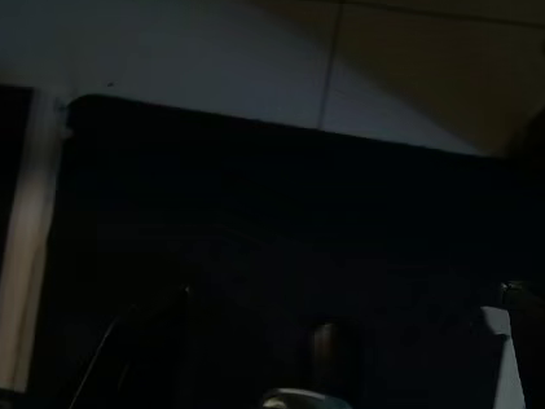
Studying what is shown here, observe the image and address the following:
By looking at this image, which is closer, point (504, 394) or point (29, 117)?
point (504, 394)

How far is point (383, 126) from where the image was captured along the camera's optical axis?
2.252 feet

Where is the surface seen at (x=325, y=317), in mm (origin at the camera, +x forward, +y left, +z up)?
(660, -68, -145)

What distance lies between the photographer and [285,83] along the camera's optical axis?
0.715 m

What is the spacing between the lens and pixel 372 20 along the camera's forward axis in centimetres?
71.2

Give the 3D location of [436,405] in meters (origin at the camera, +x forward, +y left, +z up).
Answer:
(0.626, -0.204, -0.250)

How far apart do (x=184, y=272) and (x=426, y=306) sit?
31.6 centimetres

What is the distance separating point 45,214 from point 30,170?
6.7 cm

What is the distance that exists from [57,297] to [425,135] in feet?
1.764

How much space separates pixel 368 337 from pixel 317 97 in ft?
1.055

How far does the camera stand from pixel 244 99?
28.33 inches

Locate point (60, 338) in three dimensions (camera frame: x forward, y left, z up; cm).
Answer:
(71.3, 28.5, -18.1)

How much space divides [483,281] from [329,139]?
26.9 centimetres

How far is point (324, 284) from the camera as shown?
0.666m

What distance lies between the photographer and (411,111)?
684 millimetres

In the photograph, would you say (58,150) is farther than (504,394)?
Yes

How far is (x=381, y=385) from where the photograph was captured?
64.0 centimetres

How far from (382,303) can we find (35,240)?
0.478 m

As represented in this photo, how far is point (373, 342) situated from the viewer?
647 millimetres

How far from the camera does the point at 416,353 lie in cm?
63.8
